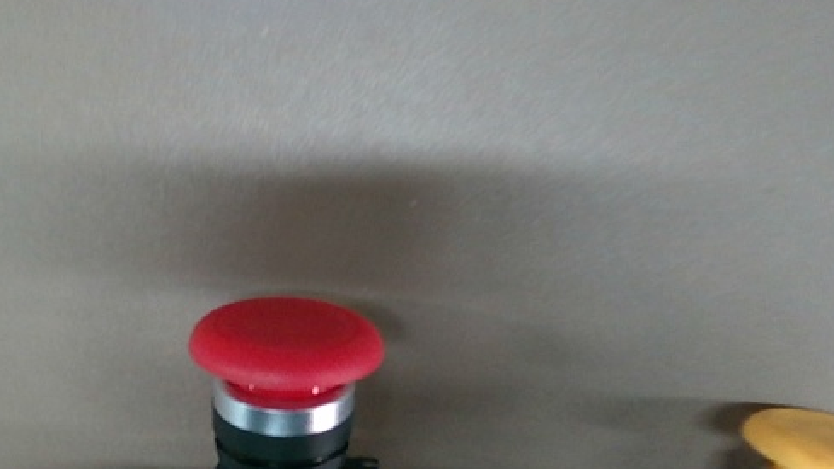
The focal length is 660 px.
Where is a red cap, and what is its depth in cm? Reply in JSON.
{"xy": [283, 348], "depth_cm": 13.3}
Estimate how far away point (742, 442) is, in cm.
16.7
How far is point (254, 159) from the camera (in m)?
0.162
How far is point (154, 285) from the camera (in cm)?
17.0
